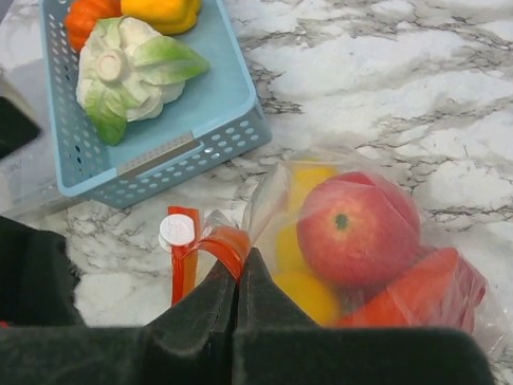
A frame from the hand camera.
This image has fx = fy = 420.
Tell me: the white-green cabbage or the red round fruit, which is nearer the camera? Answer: red round fruit
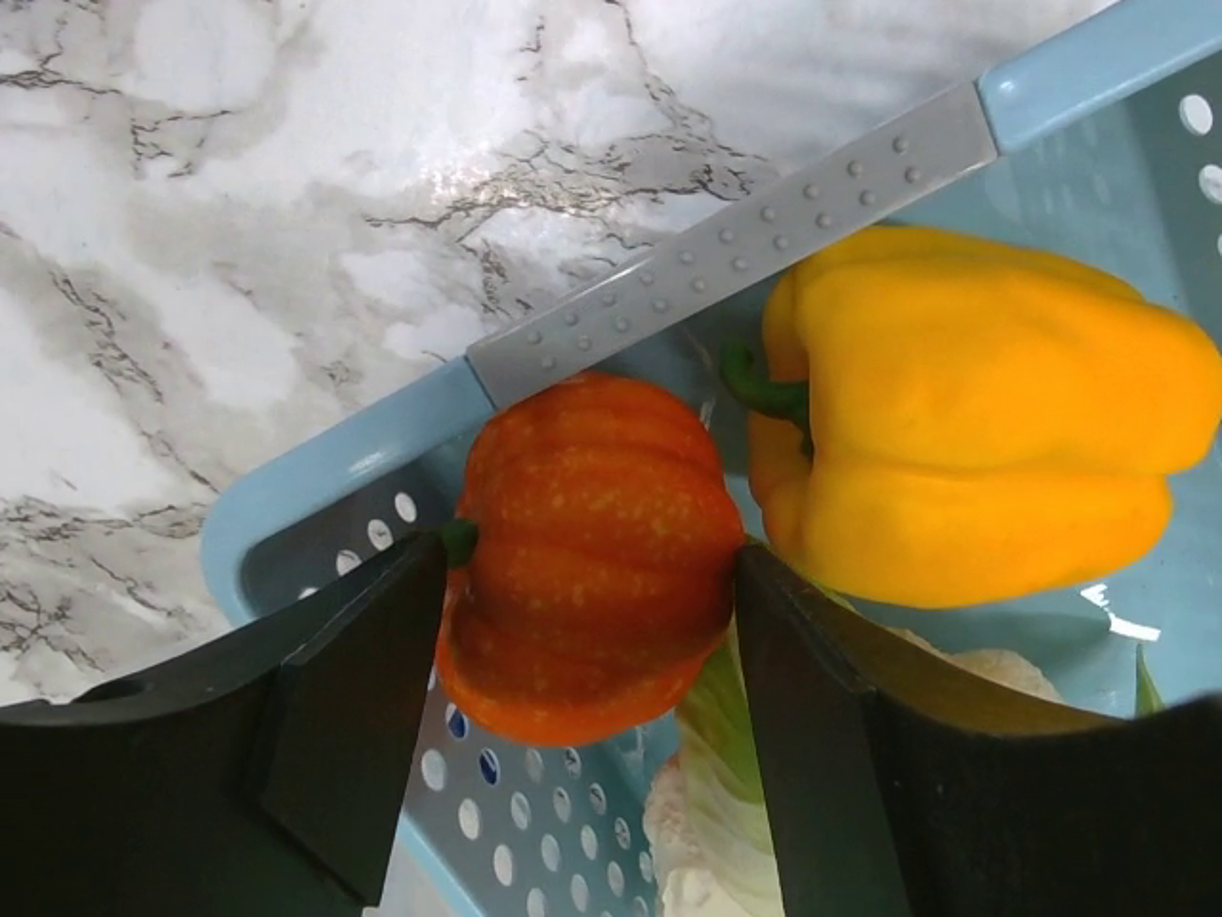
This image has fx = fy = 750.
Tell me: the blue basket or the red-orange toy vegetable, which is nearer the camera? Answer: red-orange toy vegetable
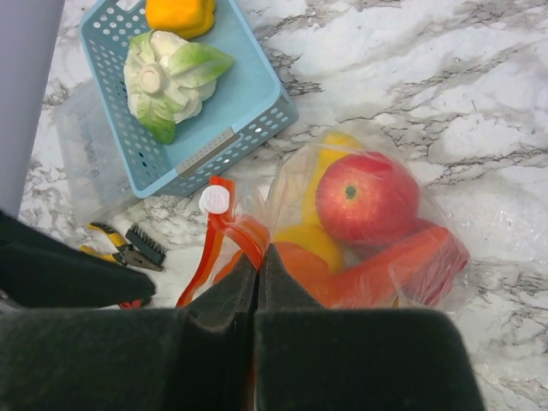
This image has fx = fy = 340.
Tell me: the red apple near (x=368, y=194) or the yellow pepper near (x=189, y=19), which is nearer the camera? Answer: red apple
